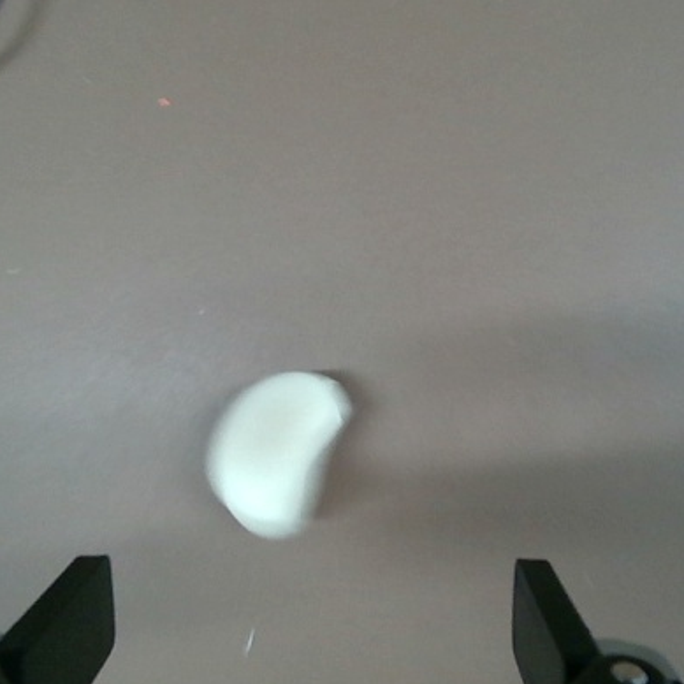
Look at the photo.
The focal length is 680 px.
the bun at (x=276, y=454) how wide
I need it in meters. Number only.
0.053
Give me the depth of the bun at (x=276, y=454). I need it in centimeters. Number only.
29.4
